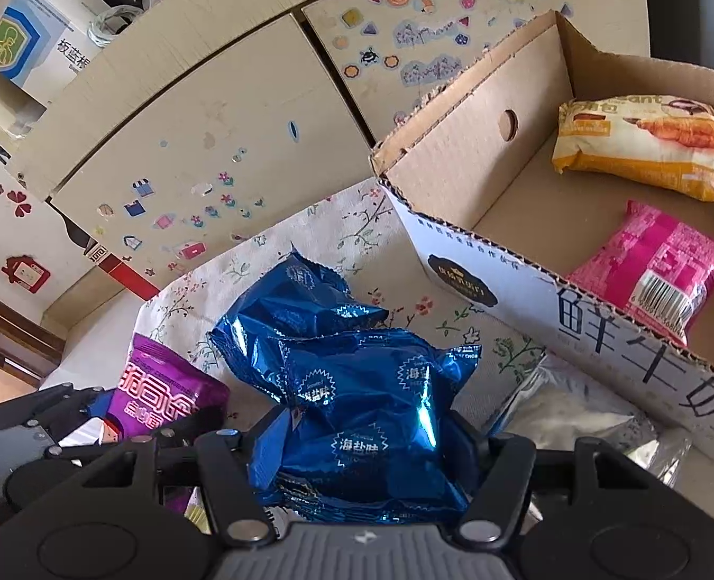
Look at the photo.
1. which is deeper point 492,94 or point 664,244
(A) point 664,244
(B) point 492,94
(B) point 492,94
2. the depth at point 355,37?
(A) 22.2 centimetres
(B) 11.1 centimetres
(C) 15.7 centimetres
(A) 22.2 centimetres
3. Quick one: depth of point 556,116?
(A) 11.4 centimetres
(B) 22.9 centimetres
(B) 22.9 centimetres
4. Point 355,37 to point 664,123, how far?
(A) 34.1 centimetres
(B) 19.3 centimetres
(B) 19.3 centimetres
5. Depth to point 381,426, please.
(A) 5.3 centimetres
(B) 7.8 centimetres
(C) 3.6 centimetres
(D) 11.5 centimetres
(D) 11.5 centimetres
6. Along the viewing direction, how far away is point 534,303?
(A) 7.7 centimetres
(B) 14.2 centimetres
(B) 14.2 centimetres
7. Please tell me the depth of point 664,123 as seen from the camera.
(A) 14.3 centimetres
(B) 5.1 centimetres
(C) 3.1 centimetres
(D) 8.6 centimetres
(A) 14.3 centimetres
